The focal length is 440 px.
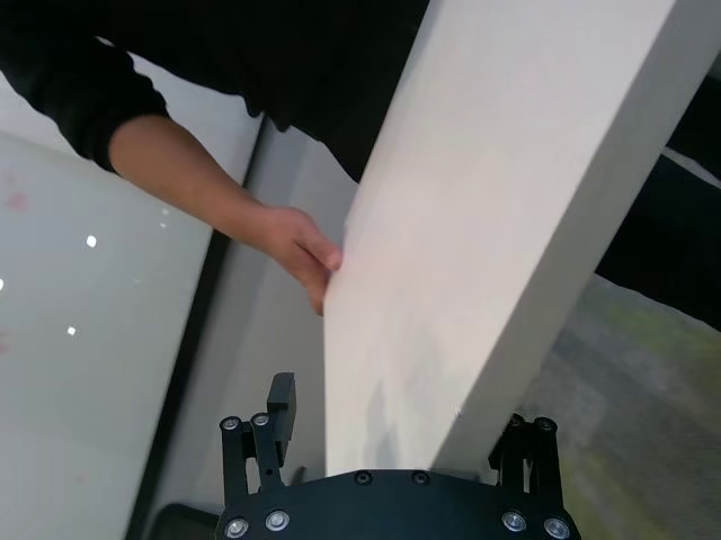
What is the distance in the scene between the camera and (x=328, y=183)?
1.248 meters

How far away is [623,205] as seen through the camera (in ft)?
0.351

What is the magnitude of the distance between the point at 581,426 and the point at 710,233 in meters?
0.755

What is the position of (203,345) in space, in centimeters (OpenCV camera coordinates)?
(-45.6, 21.4, 132.4)

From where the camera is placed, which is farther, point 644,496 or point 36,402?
point 36,402

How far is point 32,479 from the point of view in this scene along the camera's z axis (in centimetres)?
137.7

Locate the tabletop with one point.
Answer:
(473, 225)

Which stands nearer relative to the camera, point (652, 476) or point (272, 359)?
point (652, 476)

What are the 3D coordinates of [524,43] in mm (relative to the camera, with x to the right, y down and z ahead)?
(66, -90, 170)

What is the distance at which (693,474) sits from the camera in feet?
2.662

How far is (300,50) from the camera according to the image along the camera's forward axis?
498mm

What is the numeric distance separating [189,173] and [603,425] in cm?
105.4

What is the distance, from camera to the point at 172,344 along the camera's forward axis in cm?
130.9

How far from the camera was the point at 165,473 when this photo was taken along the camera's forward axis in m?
1.434

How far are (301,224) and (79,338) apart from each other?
1.114 m

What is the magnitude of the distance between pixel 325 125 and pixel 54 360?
1176 mm

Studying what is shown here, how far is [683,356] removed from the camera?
0.899 m

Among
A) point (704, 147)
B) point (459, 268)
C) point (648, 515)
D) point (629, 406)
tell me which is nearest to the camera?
point (459, 268)
